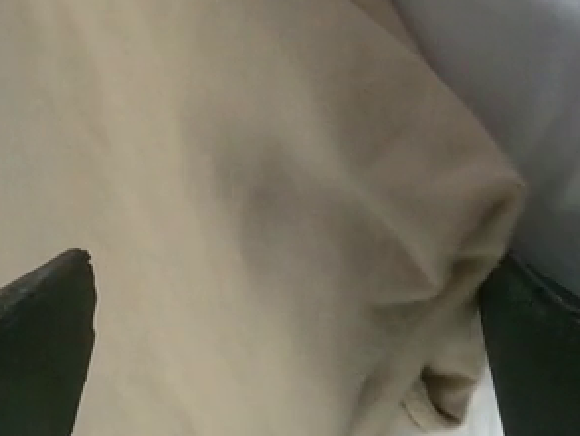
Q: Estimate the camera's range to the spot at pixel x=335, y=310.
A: about 14.6 cm
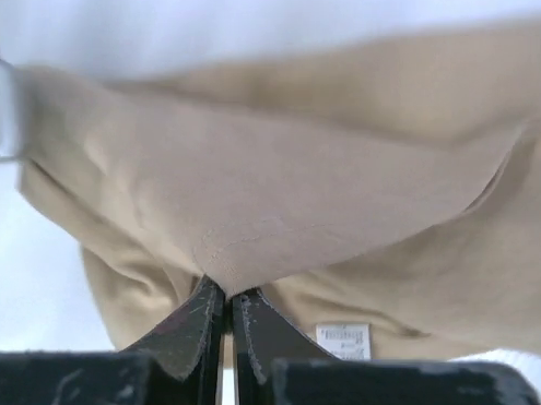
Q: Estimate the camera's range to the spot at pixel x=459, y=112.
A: about 23.5 cm
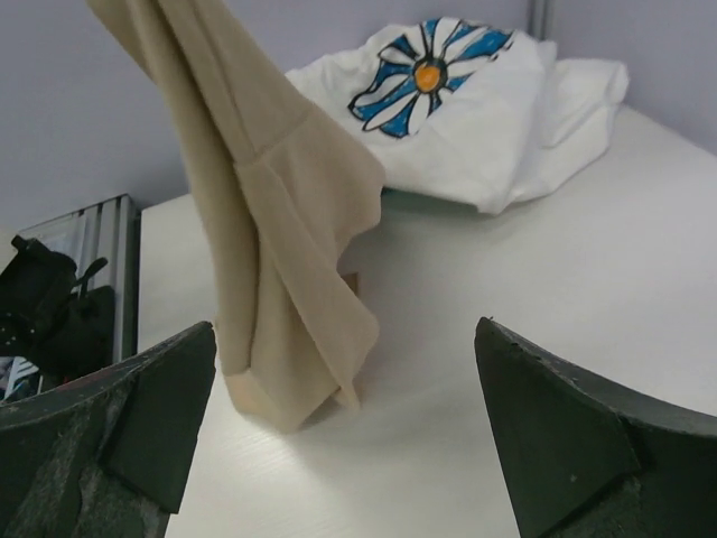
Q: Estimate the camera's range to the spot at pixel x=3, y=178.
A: about 62.3 cm
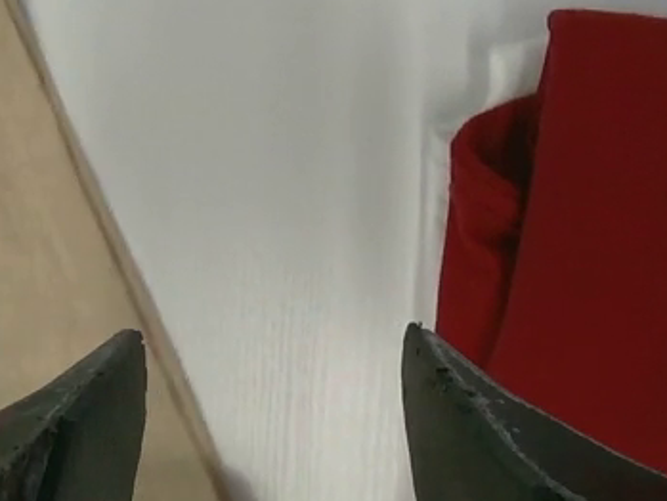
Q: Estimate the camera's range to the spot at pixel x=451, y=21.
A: about 26.8 cm
